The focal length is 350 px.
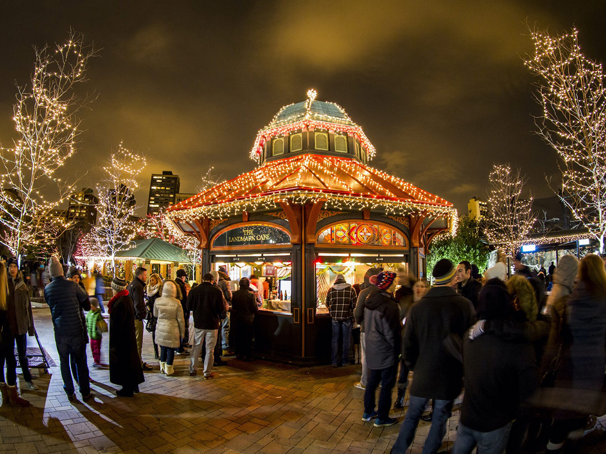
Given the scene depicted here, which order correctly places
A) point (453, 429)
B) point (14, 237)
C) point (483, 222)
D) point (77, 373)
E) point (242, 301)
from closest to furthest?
point (453, 429), point (77, 373), point (242, 301), point (14, 237), point (483, 222)

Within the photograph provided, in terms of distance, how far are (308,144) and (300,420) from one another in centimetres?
782

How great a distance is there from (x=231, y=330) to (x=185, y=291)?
143cm

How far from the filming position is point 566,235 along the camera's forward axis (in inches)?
1045

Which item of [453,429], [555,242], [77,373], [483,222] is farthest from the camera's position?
[483,222]

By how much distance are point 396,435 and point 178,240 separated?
26.7 m

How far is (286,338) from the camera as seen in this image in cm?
761

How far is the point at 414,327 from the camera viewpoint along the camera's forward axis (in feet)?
11.4

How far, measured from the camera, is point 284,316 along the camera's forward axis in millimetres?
7718

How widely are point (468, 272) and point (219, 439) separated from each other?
438cm

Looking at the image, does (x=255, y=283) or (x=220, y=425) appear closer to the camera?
(x=220, y=425)

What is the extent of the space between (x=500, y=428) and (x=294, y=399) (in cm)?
343

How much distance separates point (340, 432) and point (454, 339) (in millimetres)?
2024

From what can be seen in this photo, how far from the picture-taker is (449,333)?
3285 millimetres

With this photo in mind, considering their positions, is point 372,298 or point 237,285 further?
point 237,285

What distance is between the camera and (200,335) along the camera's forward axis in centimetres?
652

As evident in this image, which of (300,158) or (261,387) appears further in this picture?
(300,158)

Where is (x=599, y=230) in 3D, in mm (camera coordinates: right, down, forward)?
(13624, 170, 16473)

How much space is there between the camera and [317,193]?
7.08 meters

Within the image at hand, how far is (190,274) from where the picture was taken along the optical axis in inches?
1084

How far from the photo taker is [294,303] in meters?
7.60

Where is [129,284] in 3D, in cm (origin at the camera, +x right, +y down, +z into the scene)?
(-353, 118, 705)

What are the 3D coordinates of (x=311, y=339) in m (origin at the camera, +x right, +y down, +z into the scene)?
(0.18, 2.40, 7.46)
